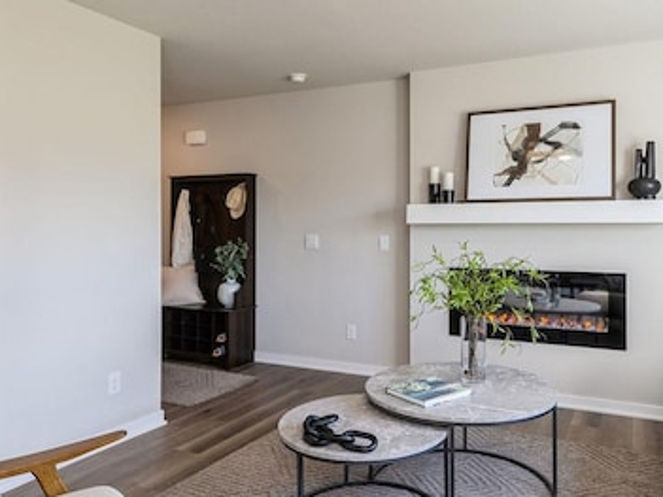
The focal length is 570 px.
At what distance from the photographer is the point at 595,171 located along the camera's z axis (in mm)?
3517

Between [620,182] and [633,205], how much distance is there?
236 millimetres

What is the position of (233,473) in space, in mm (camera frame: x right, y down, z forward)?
(-464, 1087, 2786)

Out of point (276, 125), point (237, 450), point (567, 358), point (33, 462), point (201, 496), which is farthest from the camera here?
point (276, 125)

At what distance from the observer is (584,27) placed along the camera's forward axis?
3.19 m

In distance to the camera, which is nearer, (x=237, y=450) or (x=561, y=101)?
(x=237, y=450)

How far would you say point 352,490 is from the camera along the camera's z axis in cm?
253

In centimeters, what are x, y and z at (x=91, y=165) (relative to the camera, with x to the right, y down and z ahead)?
(-126, -44, 321)

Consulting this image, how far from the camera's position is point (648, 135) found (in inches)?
134

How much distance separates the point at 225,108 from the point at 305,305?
1.91 metres

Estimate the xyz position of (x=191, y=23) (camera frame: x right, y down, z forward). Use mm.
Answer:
(-772, -1266, 3356)

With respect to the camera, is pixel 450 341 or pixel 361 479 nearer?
pixel 361 479

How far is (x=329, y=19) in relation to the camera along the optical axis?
324 centimetres

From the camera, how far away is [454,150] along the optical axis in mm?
4055

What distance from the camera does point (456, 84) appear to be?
4.03m

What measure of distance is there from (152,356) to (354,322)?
1.67m

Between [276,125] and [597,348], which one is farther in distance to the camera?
[276,125]

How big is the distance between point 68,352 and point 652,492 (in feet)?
9.59

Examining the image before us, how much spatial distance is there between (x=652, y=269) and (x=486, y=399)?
1853mm

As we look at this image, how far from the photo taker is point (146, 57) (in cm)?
354

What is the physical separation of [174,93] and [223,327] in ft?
6.63

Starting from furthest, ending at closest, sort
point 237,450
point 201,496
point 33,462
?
point 237,450 > point 201,496 > point 33,462

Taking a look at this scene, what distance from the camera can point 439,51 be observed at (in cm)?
373
